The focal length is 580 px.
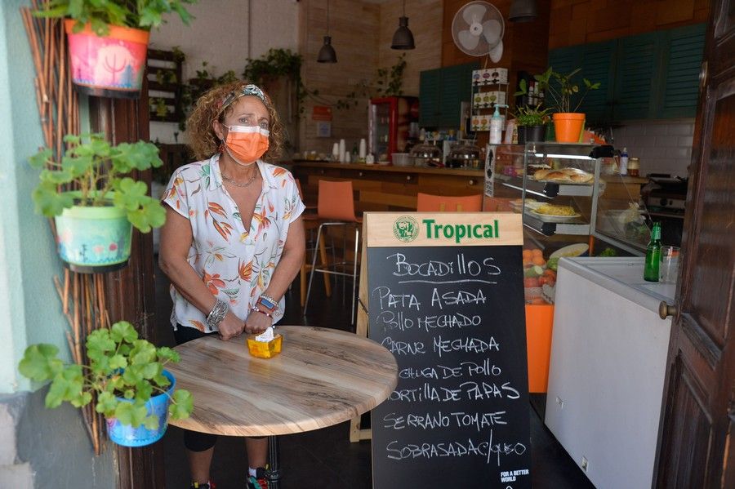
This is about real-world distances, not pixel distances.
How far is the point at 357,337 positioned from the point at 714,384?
95 cm

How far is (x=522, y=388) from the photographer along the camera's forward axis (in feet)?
7.59

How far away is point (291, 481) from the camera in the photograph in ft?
8.14

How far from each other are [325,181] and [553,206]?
2512 millimetres

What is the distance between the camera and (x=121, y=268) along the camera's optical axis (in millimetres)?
1015

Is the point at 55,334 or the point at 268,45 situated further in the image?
the point at 268,45

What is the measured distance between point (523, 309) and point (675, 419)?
79 centimetres

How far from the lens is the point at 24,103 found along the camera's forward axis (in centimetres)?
98

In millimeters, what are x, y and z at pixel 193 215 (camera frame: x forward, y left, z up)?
(1905, 567, 93)

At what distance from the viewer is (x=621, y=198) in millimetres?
2844

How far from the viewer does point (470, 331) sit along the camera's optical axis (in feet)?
7.52

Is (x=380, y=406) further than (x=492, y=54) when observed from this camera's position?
No

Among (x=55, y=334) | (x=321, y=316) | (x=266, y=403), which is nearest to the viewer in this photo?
(x=55, y=334)

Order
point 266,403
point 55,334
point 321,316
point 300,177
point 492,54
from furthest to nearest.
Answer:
1. point 300,177
2. point 492,54
3. point 321,316
4. point 266,403
5. point 55,334

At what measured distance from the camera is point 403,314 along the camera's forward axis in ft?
7.38

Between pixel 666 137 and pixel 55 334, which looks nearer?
pixel 55 334

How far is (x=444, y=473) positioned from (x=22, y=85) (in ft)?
6.20

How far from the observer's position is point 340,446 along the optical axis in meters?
2.78

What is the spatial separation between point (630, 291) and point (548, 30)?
5.99 m

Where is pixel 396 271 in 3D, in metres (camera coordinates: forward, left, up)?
(2.26, -0.11, -0.10)

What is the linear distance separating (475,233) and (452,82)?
6.09 meters

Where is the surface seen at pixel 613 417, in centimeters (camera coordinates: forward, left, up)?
(221, -93, -66)

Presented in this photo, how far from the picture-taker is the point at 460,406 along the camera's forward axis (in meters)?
2.26
